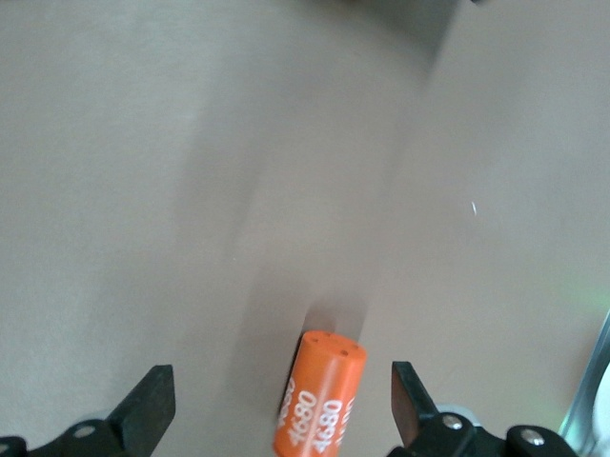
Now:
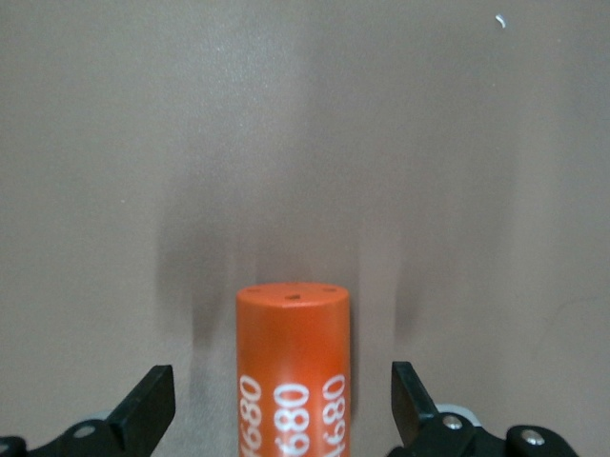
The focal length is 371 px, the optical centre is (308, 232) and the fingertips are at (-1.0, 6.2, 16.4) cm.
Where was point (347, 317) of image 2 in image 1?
[366, 365]
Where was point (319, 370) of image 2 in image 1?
[348, 394]
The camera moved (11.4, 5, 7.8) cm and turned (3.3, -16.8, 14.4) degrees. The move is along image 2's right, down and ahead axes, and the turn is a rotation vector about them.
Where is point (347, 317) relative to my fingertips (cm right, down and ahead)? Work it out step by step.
Same point in image 1: (366, 365)
Lens distortion: small
Without the rotation = (366, 365) rotated by (-3.3, 16.8, -14.4) degrees = (529, 370)
Parallax in x = 529 − 347 = 182 px
Pixels from centre = 529 − 308 = 221 px
Depth = (focal length × move right − pixels from centre × move ahead) / parallax = (371 × 11.4 − 221 × 7.8) / 182 = (4229.4 − 1723.8) / 182 = 2505.6 / 182 = 13.8 cm
Right of the camera = (x − centre x) × depth / focal length = (347 − 308) × 13.8 / 371 = 1.5 cm
Down from the camera = (y − centre y) × depth / focal length = (317 − 232) × 13.8 / 371 = 3.2 cm
From the fingertips = (right, down, depth) − fingertips = (1.5, 3.2, 13.8) − (-1.0, 6.2, 16.4) = (2.5, -3.0, -2.6) cm
Between the fingers? no
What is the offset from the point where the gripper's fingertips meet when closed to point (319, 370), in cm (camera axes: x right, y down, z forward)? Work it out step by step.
Same point in image 1: (348, 394)
Lens distortion: small
Without the rotation = (348, 394) rotated by (-3.3, 16.8, -14.4) degrees = (516, 406)
Parallax in x = 516 − 319 = 197 px
Pixels from centre = 516 − 308 = 208 px
Depth = (focal length × move right − pixels from centre × move ahead) / parallax = (371 × 11.4 − 208 × 7.8) / 197 = (4229.4 − 1622.4) / 197 = 2607 / 197 = 13.2 cm
Right of the camera = (x − centre x) × depth / focal length = (319 − 308) × 13.2 / 371 = 0.4 cm
Down from the camera = (y − centre y) × depth / focal length = (370 − 232) × 13.2 / 371 = 4.9 cm
From the fingertips = (right, down, depth) − fingertips = (0.4, 4.9, 13.2) − (-1.0, 6.2, 16.4) = (1.4, -1.3, -3.2) cm
Between the fingers? maybe
